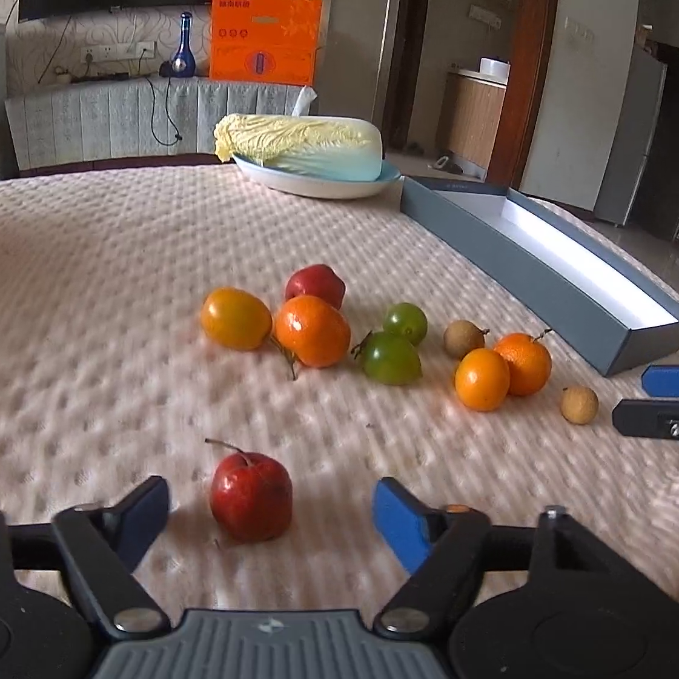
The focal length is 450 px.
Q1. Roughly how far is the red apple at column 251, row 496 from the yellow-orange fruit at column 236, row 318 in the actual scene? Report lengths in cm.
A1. About 11.3 cm.

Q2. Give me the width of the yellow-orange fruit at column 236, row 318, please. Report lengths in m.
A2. Somewhere near 0.039 m.

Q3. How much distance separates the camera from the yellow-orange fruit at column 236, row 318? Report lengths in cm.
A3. Roughly 23.4 cm from the viewpoint.

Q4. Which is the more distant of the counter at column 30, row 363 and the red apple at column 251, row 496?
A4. The counter is the farther one.

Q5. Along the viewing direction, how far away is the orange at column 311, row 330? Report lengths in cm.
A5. I'd say 22.0 cm.

